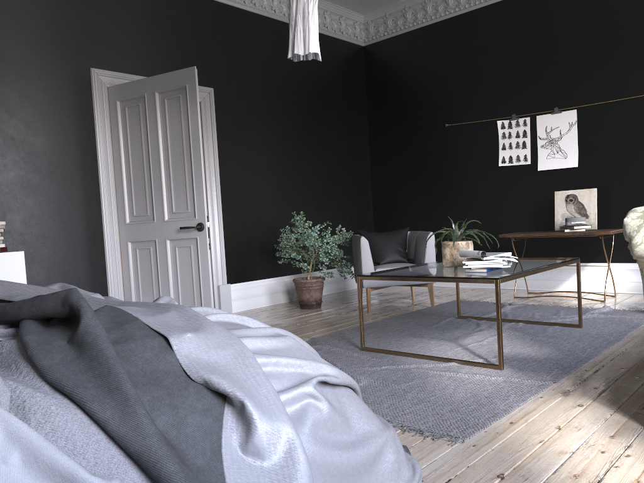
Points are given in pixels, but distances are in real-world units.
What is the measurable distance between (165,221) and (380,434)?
386 cm

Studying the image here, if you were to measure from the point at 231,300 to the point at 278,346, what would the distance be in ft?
15.6

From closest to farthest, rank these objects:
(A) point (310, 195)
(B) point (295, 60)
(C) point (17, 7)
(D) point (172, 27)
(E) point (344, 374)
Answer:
(E) point (344, 374), (B) point (295, 60), (C) point (17, 7), (D) point (172, 27), (A) point (310, 195)

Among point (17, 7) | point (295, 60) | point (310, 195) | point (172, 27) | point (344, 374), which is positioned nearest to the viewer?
point (344, 374)

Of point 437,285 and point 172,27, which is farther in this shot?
point 437,285

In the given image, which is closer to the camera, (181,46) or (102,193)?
(102,193)

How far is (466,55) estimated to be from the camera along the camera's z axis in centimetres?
713

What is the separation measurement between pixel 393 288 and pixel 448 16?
12.0ft

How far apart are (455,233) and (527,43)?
3639mm

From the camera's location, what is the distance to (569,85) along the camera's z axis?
6.31 m

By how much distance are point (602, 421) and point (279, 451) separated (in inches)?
70.1

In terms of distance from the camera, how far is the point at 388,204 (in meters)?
8.13

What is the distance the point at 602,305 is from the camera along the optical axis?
17.6 feet

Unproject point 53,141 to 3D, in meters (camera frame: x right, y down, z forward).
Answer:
(-2.38, -0.99, 4.95)

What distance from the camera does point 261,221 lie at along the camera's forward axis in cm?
672

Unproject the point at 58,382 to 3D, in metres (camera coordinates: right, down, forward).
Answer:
(-0.59, 0.29, 1.25)

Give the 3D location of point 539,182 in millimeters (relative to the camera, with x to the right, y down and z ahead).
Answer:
(2583, -839, 6629)

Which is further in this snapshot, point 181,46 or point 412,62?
point 412,62

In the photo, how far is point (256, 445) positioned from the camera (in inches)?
52.2

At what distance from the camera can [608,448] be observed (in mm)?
2203

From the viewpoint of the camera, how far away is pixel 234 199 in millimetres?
6427

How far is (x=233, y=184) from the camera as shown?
253 inches

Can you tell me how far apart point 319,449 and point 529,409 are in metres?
1.63
